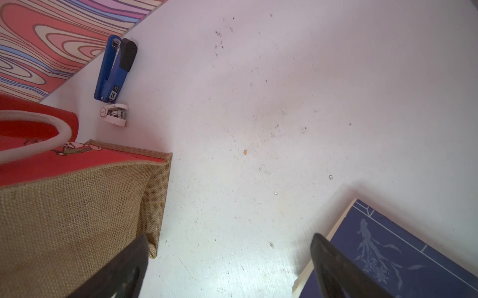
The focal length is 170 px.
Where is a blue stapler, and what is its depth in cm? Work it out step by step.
Pixel: (115, 68)
Opposite edges: (105, 102), (124, 38)
Span in pixels = sqrt((124 - 105)**2 + (102 - 38)**2) = 67 px
Physical span ~ 15.0 cm
Distance from the camera = focal length * physical span / span in pixels = 170 * 15.0 / 67 = 38.1 cm
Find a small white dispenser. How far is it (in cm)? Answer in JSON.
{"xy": [114, 114], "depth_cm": 39.0}
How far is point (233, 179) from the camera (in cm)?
28.5
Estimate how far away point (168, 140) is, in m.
0.34
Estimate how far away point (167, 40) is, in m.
0.38
